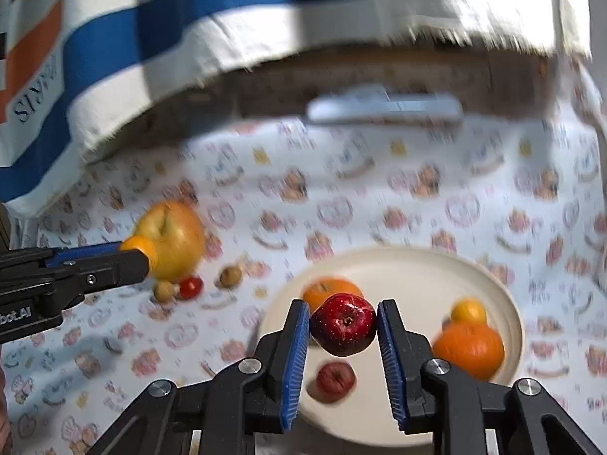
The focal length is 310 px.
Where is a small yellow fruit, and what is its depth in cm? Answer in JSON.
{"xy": [470, 311], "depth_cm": 20.6}
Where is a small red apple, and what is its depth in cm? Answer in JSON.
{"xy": [343, 324], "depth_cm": 11.4}
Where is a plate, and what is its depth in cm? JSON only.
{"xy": [507, 307], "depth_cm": 21.0}
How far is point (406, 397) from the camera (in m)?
0.067
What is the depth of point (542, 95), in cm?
23.7
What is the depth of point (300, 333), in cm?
9.7
